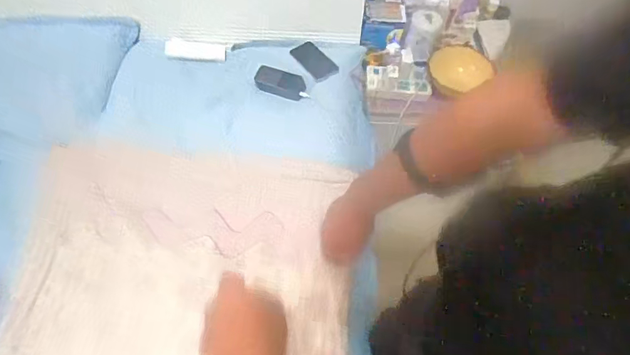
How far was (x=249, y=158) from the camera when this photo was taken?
3.358 feet

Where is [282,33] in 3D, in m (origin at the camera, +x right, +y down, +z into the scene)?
(-0.091, -0.406, 1.178)

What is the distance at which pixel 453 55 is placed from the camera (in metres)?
1.233

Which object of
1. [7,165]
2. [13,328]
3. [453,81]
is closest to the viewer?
[13,328]

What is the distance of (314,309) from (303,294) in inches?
1.55

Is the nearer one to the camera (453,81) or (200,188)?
(200,188)

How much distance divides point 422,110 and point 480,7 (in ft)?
1.336

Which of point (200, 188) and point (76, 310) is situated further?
point (200, 188)

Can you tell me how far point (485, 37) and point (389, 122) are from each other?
443 mm

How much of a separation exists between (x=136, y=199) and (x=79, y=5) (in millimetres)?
577

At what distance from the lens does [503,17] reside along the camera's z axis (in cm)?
136.5

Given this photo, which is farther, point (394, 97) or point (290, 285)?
point (394, 97)

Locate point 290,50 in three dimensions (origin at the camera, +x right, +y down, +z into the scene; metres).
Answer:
(-0.068, -0.357, 1.173)

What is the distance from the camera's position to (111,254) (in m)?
0.924

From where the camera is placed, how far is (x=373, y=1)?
3.919ft

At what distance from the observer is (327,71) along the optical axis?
1.178 meters

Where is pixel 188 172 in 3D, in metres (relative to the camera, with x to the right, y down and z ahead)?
(-0.306, -0.013, 1.006)

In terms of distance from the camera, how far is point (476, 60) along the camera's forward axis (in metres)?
1.237

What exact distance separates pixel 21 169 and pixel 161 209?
389 millimetres

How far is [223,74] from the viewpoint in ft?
3.827

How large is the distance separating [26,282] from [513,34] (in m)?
1.262

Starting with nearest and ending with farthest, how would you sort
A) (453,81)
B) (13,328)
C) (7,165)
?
(13,328)
(7,165)
(453,81)

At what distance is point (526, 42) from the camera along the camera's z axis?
1060 mm
